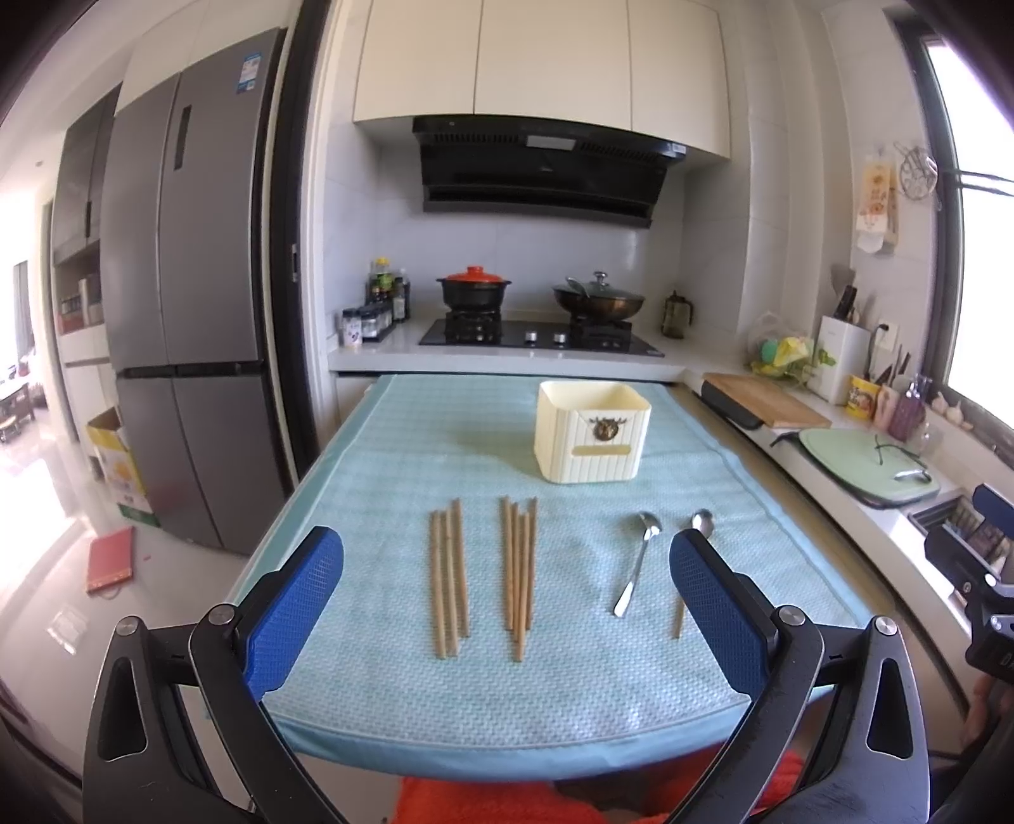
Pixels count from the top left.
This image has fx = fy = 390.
object width the cream ribbed plastic box (centimetres): 17.4
farther from camera (the cream ribbed plastic box vs the fridge): fridge
depth order the light blue woven cloth vs the chopstick seen at x=455, y=504 - farther: chopstick
spatial distance the light blue woven cloth seen at x=603, y=693 to the cream ribbed plastic box seen at x=589, y=424 (centimetres): 36.7
